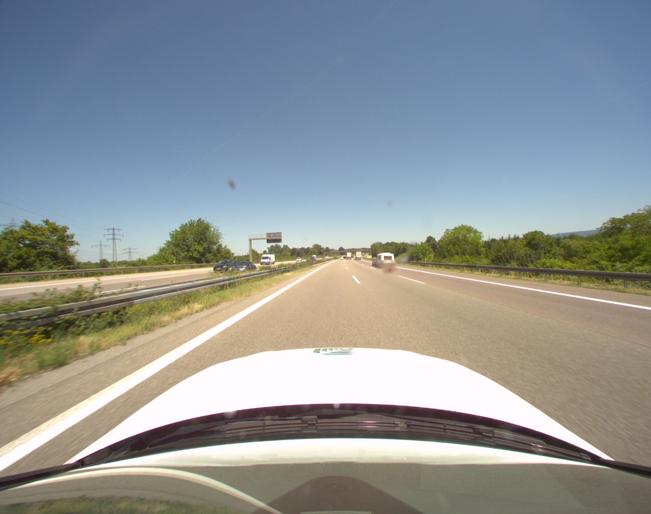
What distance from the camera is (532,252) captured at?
2065cm

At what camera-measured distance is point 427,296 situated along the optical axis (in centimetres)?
939

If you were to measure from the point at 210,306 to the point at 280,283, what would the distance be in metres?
6.97

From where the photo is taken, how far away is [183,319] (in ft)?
21.4

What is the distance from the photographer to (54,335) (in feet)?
14.2

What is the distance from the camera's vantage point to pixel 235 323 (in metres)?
5.71

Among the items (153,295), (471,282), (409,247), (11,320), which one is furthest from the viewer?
(409,247)

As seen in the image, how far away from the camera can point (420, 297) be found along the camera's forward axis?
9.14 metres

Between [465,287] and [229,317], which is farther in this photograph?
[465,287]

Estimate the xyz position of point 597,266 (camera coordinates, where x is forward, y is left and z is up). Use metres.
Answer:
(15.69, -17.25, -0.68)

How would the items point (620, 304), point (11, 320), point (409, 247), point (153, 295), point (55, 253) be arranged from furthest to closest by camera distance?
1. point (409, 247)
2. point (55, 253)
3. point (620, 304)
4. point (153, 295)
5. point (11, 320)

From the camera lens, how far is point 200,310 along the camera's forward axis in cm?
750

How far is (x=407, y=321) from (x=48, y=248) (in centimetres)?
3292

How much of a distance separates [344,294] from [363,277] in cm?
845

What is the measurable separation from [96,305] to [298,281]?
37.9 feet

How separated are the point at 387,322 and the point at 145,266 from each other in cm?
3979

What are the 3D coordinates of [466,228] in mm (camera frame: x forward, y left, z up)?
(75841, -42466, 8459)

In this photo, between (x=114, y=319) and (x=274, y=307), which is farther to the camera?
(x=274, y=307)

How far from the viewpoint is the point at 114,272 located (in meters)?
27.7

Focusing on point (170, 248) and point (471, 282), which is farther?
point (170, 248)

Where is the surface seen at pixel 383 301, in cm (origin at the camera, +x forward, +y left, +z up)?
(826, -180, -155)

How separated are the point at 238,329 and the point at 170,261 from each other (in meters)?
42.4

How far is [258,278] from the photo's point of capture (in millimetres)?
15538
